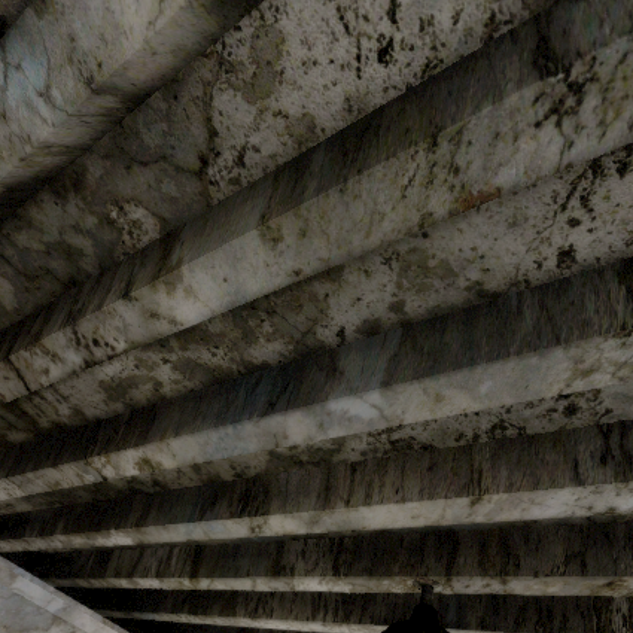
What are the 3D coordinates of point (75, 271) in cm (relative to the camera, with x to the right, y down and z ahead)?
(-76, -13, 151)

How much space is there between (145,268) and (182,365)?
0.47 metres

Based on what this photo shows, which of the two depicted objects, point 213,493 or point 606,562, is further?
point 213,493

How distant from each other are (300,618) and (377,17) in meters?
2.79

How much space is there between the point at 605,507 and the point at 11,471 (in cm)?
255

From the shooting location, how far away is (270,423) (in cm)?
147

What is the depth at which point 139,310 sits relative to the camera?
1.30m

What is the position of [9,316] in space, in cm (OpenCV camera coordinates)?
(-112, 1, 173)

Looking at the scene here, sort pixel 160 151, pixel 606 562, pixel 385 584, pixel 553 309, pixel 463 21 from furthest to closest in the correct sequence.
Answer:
pixel 385 584 → pixel 606 562 → pixel 160 151 → pixel 553 309 → pixel 463 21

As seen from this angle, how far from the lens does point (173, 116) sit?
114 cm

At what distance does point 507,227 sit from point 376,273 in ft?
1.05

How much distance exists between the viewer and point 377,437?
164 centimetres

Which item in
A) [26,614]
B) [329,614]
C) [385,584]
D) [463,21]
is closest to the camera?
[463,21]

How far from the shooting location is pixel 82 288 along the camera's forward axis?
1507 mm

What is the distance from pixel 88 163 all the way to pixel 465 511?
151 cm

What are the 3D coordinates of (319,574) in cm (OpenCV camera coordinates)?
(1, 122, 211)

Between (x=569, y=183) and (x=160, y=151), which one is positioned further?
(x=160, y=151)

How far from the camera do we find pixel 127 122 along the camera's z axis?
1173mm

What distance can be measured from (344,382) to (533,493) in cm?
66

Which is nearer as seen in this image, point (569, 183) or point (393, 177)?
point (393, 177)

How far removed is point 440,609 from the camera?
2.18m

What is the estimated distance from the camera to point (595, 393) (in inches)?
51.7

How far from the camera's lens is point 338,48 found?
3.22 feet
